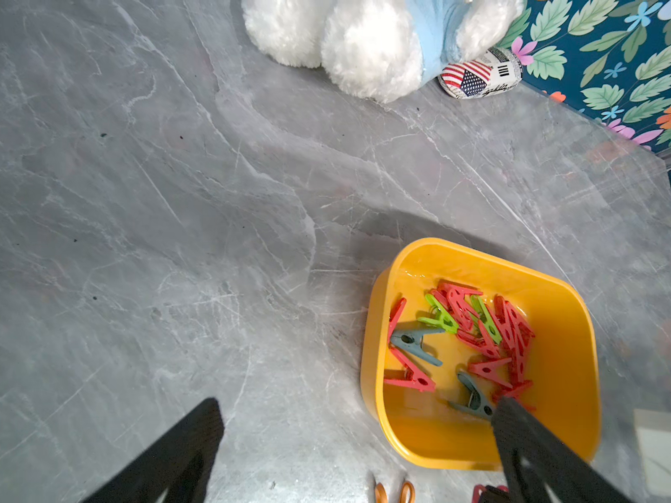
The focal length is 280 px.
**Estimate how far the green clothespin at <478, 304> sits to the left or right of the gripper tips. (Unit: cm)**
right by 13

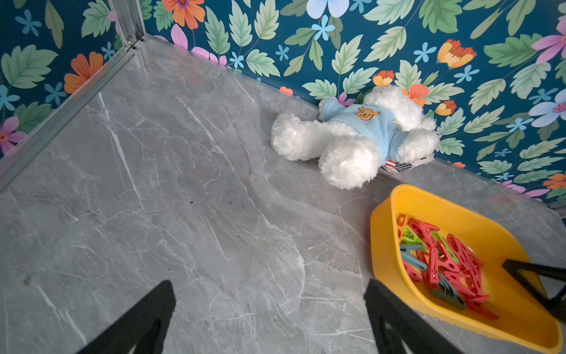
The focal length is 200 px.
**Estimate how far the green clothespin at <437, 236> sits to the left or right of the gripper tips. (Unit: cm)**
right by 30

